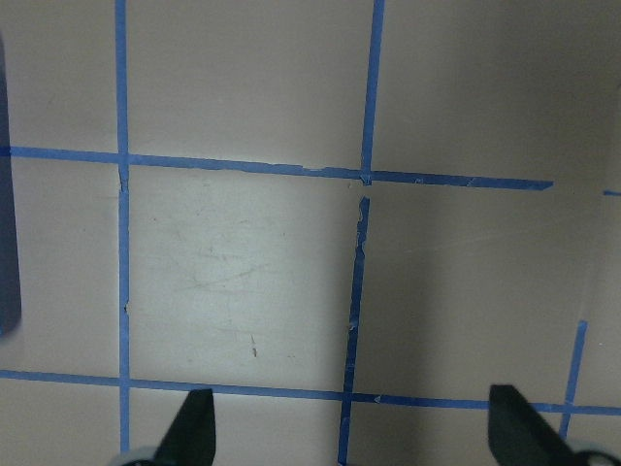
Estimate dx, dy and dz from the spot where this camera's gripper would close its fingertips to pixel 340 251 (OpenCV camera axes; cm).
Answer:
(1.5, -4.0, 29.9)

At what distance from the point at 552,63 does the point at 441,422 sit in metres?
0.385

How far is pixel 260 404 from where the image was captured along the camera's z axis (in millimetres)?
490

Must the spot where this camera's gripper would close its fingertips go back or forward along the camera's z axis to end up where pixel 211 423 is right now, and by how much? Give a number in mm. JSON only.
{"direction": "back", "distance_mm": 19}

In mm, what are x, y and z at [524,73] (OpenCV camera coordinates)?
(201, -154, 428)

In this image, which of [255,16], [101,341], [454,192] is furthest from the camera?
[101,341]

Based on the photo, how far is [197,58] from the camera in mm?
426

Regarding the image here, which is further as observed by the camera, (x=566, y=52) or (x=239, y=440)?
(x=239, y=440)

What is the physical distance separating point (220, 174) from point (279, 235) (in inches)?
3.32

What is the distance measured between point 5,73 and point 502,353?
22.55 inches

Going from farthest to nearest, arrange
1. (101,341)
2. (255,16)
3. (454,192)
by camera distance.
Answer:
(101,341) > (454,192) > (255,16)

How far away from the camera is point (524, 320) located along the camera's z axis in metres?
0.473

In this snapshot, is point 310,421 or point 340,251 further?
point 310,421

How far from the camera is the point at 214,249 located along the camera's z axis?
0.459 m

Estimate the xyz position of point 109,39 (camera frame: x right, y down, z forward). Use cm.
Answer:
(-19.2, -18.4, 42.3)

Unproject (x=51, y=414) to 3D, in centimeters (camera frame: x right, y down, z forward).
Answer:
(-28.7, 19.7, 49.3)

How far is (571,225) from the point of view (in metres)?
0.455

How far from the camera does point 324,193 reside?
1.473 feet

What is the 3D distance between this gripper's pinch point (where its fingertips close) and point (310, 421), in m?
0.365

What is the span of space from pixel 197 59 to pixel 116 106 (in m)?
0.090

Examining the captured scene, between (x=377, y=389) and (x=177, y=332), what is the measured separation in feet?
0.733

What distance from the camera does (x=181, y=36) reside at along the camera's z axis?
0.422m

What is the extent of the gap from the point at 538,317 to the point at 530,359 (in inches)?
1.86

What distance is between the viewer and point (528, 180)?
447 millimetres

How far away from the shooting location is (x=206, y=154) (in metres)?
0.442

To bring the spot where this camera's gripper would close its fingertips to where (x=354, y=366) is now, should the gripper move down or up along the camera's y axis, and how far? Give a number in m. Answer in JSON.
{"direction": "down", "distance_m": 0.084}

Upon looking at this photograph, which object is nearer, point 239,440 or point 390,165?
point 390,165
